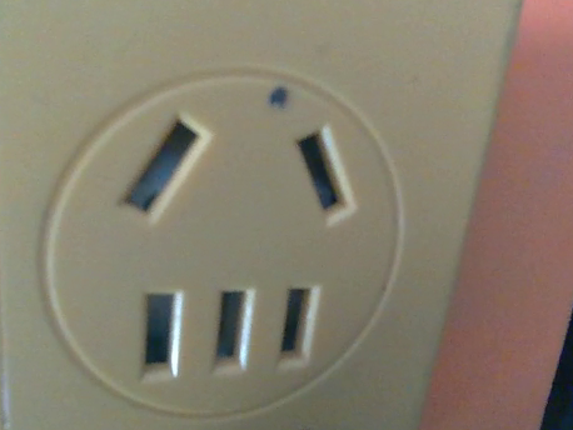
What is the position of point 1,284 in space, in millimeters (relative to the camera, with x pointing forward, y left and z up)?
(39, 24, -6)

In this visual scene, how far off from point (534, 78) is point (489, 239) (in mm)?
23

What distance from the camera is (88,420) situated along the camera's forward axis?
44 millimetres

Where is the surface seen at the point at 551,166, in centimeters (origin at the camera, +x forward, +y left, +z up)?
(7.4, -3.8, 0.7)

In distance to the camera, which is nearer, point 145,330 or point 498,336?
point 145,330

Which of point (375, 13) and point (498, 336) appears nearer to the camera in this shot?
point (375, 13)

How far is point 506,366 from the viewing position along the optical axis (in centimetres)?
8.2

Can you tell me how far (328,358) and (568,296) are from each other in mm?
51

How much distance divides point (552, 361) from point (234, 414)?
0.061 metres

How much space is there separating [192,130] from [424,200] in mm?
24

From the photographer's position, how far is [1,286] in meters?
0.039

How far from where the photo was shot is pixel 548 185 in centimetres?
7.4

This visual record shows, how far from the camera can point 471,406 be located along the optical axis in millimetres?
82

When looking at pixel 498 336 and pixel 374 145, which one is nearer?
pixel 374 145

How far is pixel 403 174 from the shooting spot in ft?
0.159

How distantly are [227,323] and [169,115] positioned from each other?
21mm

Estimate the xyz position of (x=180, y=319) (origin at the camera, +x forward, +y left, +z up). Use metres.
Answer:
(0.045, 0.010, -0.010)

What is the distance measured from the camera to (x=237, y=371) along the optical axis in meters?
0.048

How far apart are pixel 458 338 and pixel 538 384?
0.80 inches

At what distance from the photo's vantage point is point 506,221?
0.074 meters

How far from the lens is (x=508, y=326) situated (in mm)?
80
